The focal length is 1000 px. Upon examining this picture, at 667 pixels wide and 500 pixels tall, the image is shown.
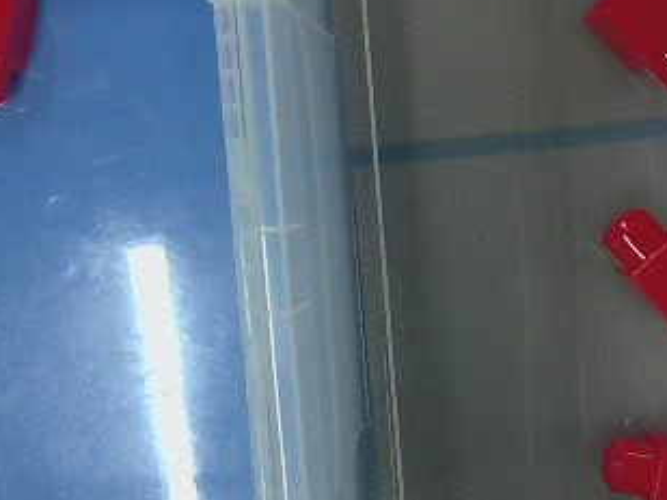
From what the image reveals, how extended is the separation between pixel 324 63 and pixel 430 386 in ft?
0.554

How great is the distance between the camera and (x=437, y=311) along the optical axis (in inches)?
19.44

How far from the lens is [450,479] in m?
0.500

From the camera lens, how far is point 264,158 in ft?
1.063

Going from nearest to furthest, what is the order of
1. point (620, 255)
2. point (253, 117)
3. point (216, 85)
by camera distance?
1. point (253, 117)
2. point (620, 255)
3. point (216, 85)

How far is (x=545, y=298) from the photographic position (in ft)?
1.611

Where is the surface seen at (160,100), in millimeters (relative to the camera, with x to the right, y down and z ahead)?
(-84, -74, 493)

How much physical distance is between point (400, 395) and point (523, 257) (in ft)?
0.301

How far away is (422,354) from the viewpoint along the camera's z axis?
496mm

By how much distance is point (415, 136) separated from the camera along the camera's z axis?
48.7 centimetres

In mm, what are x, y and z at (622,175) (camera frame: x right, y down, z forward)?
(142, -37, 485)

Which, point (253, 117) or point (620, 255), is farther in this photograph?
point (620, 255)

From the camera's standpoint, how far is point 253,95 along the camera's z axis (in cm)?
32.3

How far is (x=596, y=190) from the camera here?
48.6 centimetres

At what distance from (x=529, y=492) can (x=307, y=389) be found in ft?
0.673

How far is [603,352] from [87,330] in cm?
25.6

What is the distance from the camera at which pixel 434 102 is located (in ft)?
1.593

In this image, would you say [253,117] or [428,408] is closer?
[253,117]

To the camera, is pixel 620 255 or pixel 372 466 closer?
pixel 620 255

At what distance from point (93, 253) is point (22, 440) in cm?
10.1

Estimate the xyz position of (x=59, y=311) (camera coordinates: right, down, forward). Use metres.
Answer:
(-0.136, 0.030, 0.504)

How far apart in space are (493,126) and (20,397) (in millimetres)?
271

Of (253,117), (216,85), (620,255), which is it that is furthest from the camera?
(216,85)
